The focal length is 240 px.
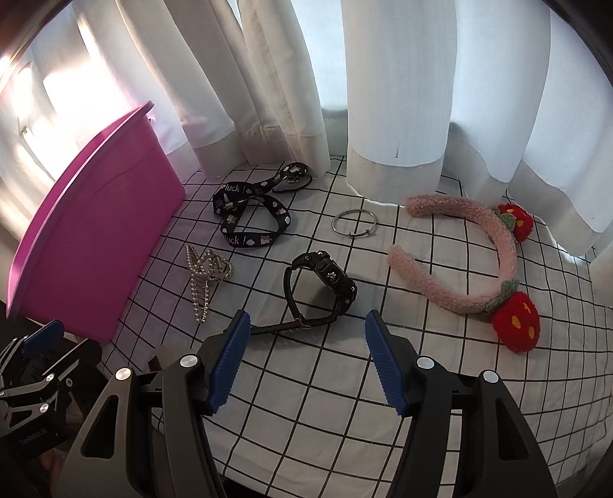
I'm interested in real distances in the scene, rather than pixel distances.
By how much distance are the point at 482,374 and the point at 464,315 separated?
174 mm

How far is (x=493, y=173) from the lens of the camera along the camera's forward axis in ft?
0.637

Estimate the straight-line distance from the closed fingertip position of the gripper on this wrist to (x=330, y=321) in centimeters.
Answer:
9.1

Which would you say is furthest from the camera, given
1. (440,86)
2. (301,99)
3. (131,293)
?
(131,293)

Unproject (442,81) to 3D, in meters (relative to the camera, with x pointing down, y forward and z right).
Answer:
(-0.161, 0.138, 0.121)

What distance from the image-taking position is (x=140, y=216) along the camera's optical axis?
0.923ft

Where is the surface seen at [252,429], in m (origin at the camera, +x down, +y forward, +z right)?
(0.164, 0.182, -0.053)

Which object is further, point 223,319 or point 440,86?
point 223,319

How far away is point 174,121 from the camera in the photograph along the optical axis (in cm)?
31.4

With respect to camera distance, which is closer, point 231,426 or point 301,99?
point 231,426

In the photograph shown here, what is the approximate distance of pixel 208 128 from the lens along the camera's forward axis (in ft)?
0.997

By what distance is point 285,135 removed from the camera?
0.965 ft

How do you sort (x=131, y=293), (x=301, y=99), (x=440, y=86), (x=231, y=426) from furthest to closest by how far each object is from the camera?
1. (x=131, y=293)
2. (x=301, y=99)
3. (x=231, y=426)
4. (x=440, y=86)

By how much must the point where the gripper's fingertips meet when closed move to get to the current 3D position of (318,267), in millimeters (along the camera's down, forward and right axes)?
(-31, 69, 9)

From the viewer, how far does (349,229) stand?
27.9 cm

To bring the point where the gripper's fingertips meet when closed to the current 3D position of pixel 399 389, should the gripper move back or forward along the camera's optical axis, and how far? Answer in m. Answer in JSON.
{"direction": "back", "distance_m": 0.062}

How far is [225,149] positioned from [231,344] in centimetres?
35.8

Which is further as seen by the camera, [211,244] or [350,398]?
[211,244]

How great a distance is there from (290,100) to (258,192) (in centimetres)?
13.2

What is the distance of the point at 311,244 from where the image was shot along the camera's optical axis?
0.906 feet

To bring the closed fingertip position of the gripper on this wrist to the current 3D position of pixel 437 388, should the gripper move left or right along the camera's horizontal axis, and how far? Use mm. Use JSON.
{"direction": "right", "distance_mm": 41}

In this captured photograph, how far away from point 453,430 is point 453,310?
12.4 centimetres

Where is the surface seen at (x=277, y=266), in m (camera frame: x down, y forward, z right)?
(0.006, 0.268, -0.034)

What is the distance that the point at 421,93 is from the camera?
0.149 meters

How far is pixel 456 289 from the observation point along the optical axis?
21.8cm

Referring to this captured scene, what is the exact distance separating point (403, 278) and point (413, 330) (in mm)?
56

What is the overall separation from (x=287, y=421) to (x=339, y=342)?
0.306 ft
